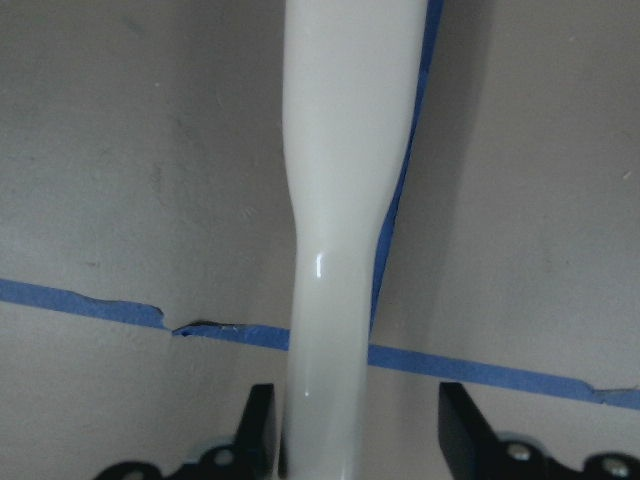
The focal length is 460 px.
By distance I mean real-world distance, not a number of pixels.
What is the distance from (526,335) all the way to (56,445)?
0.715 feet

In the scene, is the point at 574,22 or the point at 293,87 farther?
the point at 574,22

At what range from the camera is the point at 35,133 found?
181mm

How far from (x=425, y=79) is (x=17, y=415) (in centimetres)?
22.9

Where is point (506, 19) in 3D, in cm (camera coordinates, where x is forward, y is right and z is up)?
(17.2, 6.7, 8.1)

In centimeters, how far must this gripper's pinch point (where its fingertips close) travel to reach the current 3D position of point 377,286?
5.3

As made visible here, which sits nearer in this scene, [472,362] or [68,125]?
[68,125]

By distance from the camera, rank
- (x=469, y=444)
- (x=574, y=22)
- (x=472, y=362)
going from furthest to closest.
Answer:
(x=472, y=362)
(x=574, y=22)
(x=469, y=444)

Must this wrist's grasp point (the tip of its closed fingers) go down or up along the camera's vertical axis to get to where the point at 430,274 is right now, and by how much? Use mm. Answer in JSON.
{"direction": "up", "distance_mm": 44}

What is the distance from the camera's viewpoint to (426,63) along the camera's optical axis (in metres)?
0.175

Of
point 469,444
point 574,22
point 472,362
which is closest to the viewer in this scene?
point 469,444

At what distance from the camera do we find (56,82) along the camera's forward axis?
0.177 metres

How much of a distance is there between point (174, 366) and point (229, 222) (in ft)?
0.229

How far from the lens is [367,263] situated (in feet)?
0.441

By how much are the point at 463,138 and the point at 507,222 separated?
3.9cm

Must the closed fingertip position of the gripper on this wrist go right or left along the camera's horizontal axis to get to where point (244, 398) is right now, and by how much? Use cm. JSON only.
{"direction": "left", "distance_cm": 4.7}

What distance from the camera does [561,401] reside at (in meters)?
0.207

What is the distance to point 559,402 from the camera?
20.8cm

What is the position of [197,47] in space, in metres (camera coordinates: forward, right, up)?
(0.174, -0.049, 0.071)

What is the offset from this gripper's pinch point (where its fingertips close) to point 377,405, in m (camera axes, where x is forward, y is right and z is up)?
(0.048, 0.012, -0.016)

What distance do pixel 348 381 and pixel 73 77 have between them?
0.499 ft

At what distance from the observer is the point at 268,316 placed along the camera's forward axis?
198 mm

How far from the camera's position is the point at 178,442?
0.693 feet

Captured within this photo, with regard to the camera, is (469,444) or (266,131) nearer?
(469,444)

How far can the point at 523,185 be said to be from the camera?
0.610 ft

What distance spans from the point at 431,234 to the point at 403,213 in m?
0.015

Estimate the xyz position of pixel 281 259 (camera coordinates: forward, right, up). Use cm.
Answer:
(19.2, -1.9, -0.9)
